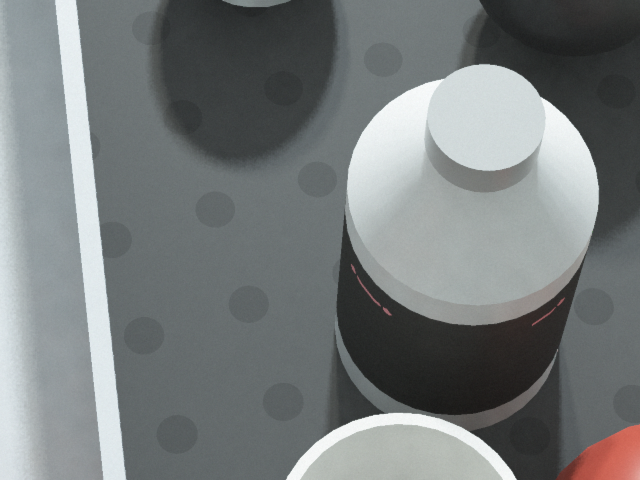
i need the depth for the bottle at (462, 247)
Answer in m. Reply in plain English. The estimated depth of the bottle at (462, 247) from the camera is 0.709 m.
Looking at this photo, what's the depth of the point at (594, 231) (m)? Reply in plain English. Measured from the camera, the point at (594, 231) is 0.834 m away.
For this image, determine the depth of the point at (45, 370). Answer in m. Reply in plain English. The depth of the point at (45, 370) is 0.808 m.
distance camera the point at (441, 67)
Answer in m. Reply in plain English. Relative to the camera, the point at (441, 67) sits at a depth of 0.856 m.
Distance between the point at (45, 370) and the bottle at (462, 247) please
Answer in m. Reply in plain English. The real-world distance between the point at (45, 370) and the bottle at (462, 247) is approximately 0.158 m.
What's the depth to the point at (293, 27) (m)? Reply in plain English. The point at (293, 27) has a depth from the camera of 0.860 m.
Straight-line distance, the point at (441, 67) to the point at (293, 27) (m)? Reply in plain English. A straight line from the point at (441, 67) to the point at (293, 27) would be 0.048 m long.
